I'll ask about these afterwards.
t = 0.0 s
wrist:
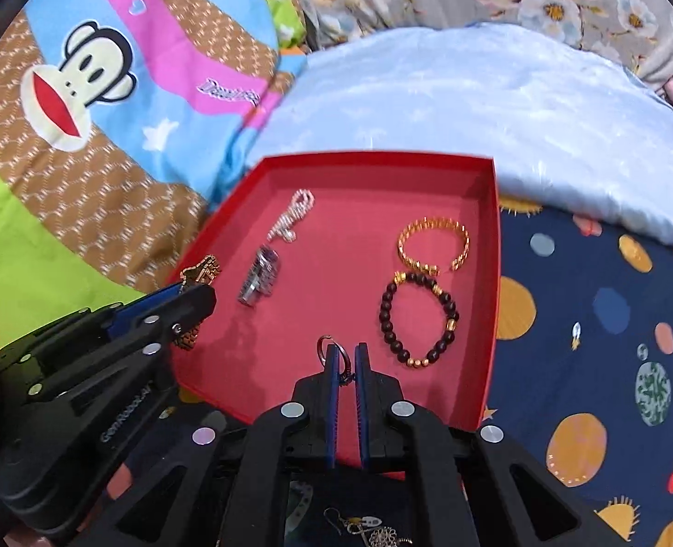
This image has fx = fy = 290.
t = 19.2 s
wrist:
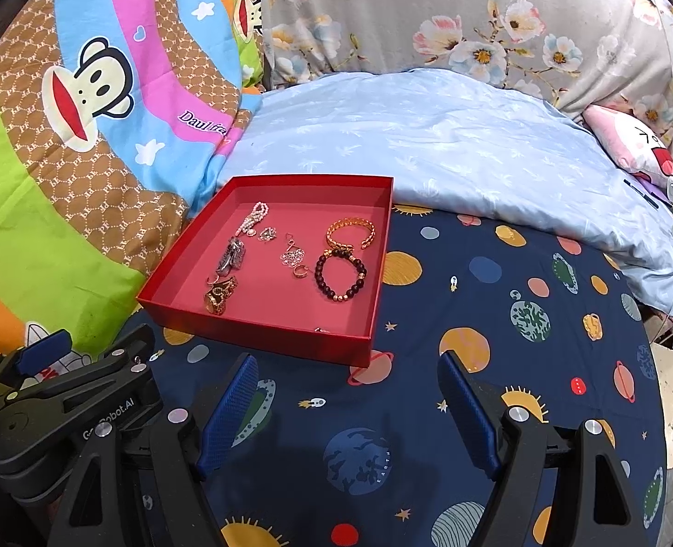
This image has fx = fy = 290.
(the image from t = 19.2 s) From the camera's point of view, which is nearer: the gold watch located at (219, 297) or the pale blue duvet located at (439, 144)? The gold watch
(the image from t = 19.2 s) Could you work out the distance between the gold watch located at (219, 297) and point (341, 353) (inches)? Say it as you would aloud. Six inches
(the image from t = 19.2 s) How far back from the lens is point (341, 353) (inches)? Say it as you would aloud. Nine inches
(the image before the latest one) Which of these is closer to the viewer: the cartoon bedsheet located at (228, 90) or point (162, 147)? Point (162, 147)
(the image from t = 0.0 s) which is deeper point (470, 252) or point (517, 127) Point (517, 127)
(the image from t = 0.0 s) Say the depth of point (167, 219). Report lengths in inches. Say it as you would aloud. Eleven inches
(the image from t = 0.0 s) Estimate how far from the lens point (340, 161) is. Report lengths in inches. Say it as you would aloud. Eleven inches
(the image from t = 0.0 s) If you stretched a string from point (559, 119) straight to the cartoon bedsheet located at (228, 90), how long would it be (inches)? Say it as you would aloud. Nineteen inches
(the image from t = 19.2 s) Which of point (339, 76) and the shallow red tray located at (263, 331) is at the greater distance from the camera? Point (339, 76)
